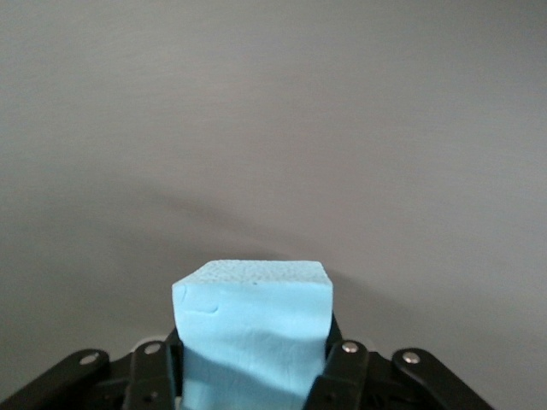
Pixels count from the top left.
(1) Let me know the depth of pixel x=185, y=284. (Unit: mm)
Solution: About 120 mm.
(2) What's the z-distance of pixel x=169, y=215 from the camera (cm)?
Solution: Roughly 21.5 cm from the viewpoint.
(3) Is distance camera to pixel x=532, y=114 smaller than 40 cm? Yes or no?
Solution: yes
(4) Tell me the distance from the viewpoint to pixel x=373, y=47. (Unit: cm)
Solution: 20.0 cm.
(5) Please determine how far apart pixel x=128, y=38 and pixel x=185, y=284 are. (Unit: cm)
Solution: roughly 17.4 cm
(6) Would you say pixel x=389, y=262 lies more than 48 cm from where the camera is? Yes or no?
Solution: no
